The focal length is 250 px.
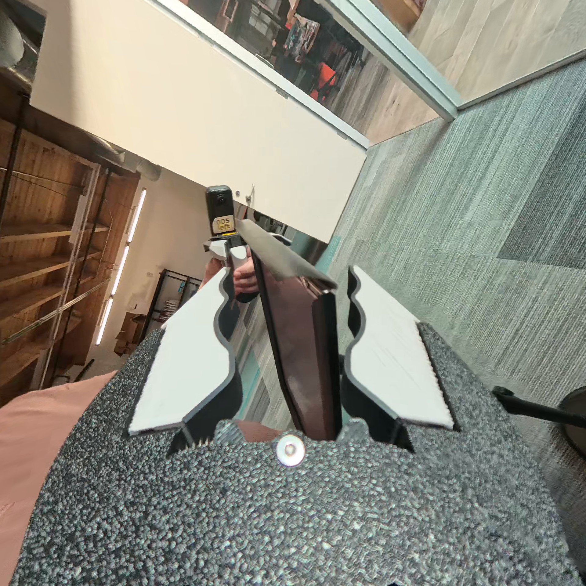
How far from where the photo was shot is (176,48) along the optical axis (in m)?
1.72

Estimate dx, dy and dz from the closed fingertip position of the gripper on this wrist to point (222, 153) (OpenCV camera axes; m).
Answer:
(-0.572, -1.108, 1.832)

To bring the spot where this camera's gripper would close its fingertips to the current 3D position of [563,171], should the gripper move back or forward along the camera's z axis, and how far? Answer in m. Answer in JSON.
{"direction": "forward", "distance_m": 0.810}

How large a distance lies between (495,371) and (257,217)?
152.68 inches

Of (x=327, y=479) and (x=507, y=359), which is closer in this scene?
(x=327, y=479)

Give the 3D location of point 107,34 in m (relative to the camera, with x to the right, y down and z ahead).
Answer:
(-1.206, -1.680, 1.597)

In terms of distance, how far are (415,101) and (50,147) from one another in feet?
14.31

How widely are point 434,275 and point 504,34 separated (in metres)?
1.43

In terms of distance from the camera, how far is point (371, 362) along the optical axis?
0.08 metres

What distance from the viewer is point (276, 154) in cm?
211.3

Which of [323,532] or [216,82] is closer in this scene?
[323,532]

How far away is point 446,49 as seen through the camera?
1.79 m

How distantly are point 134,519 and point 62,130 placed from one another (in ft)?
15.79

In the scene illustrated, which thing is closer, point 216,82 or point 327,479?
point 327,479

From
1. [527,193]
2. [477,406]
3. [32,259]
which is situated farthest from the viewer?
[32,259]

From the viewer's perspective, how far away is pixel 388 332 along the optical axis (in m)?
0.09

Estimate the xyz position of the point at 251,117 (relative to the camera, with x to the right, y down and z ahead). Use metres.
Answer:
(-0.335, -1.414, 1.976)

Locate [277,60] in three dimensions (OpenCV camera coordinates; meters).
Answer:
(-0.235, -3.622, 3.831)

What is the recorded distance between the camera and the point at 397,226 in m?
1.71

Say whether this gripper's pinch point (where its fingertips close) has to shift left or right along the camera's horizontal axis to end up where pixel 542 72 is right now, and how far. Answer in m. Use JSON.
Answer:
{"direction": "right", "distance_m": 1.153}

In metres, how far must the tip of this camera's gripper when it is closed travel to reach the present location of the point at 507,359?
1.16

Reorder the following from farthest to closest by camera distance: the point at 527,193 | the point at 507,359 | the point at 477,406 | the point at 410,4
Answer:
1. the point at 410,4
2. the point at 527,193
3. the point at 507,359
4. the point at 477,406

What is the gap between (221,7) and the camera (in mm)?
3655

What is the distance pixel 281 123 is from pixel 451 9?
1511 mm

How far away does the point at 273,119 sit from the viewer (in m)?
2.03

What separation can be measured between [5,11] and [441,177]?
3.06 metres

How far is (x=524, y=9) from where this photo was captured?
131.9cm
